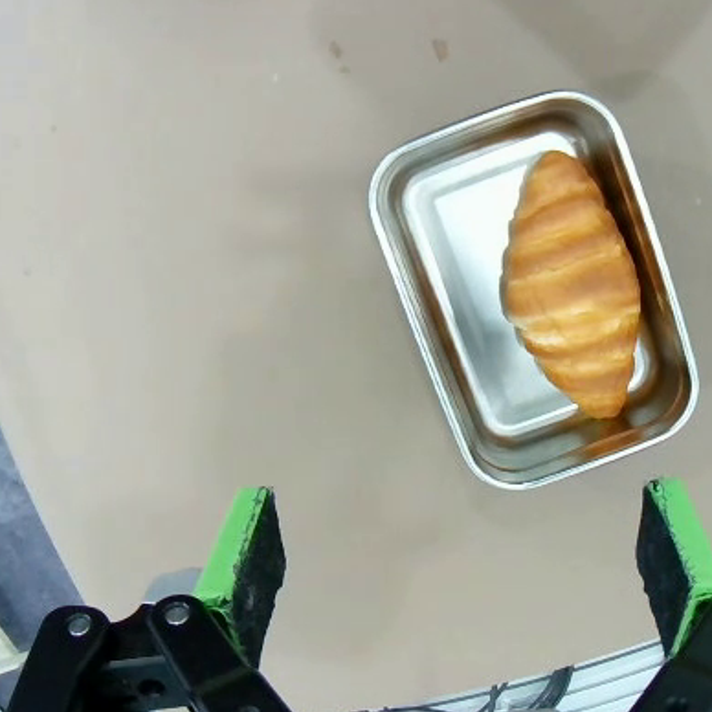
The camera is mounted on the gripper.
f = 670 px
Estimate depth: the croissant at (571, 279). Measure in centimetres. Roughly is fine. 33 cm
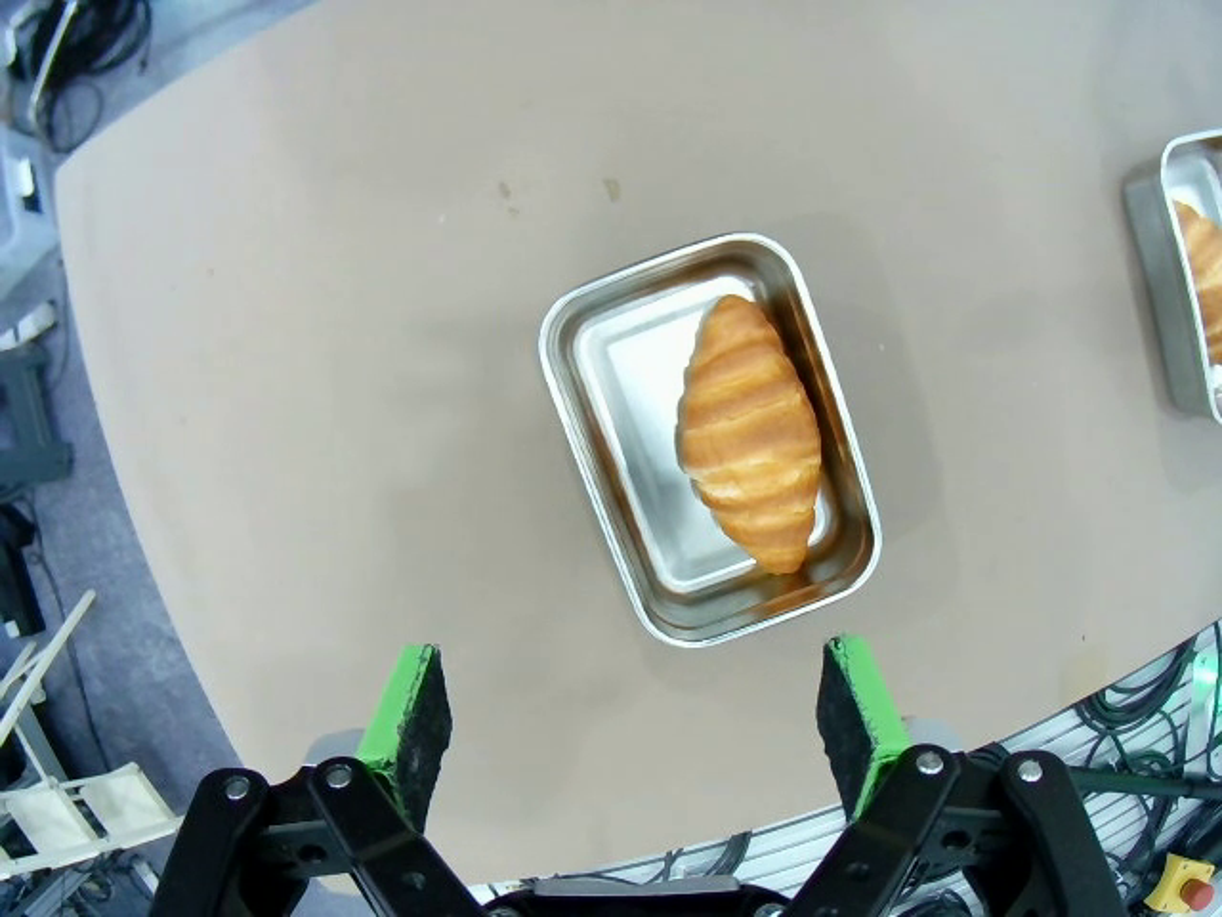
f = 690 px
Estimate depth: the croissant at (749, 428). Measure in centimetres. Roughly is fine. 33 cm
